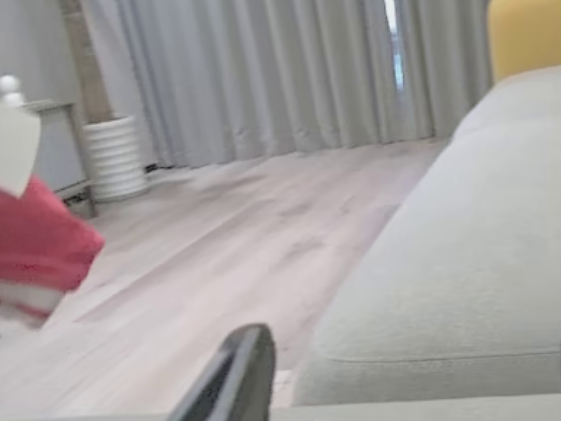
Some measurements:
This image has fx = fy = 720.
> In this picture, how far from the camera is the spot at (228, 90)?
around 4.02 m
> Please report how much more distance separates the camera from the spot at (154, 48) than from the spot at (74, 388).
around 2.59 m
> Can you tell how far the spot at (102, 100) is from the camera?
around 3.57 m
